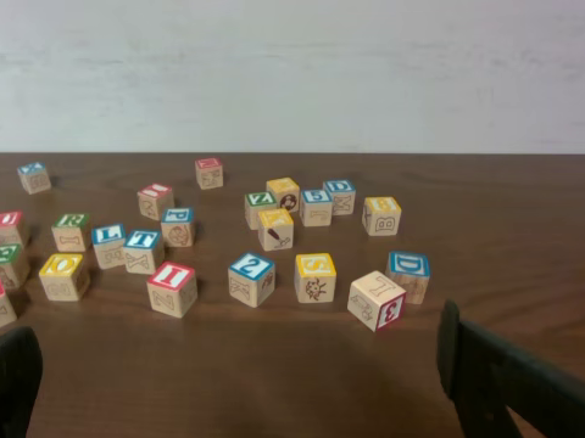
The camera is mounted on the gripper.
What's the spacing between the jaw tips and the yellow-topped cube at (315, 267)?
9.5 inches
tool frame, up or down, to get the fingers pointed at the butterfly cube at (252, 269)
down
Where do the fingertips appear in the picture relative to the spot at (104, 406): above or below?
above
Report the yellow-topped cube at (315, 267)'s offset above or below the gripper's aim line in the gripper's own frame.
down 4.0 inches
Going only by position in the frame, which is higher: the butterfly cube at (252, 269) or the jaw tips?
the butterfly cube at (252, 269)
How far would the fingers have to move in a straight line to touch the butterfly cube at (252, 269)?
9.2 inches
